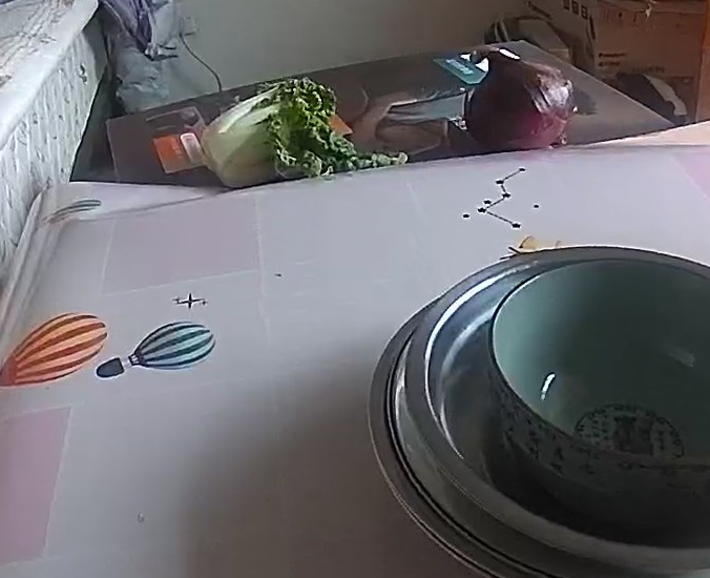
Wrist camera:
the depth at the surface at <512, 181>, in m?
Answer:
0.525 m
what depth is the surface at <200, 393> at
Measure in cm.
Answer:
36.9 cm
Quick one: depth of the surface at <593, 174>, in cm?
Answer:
53.4 cm
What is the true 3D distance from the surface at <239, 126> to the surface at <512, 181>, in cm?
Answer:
23.6 cm
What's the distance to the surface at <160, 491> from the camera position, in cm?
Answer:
31.7 cm
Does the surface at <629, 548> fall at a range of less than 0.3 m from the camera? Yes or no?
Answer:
yes
